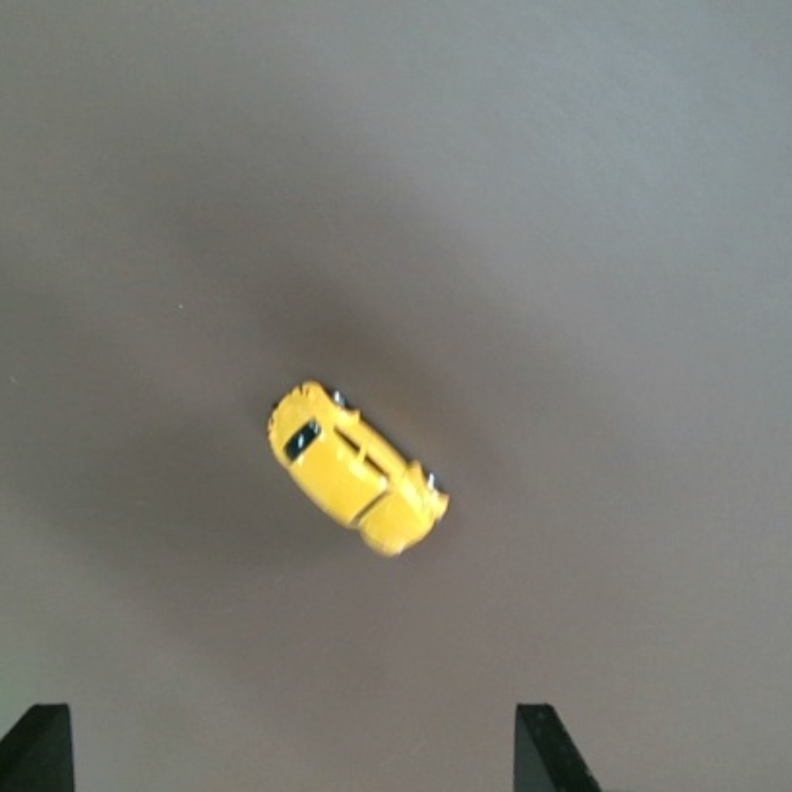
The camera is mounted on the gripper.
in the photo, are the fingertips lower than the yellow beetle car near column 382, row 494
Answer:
yes
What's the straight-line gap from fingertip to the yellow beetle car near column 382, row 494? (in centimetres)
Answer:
roughly 22.6 cm
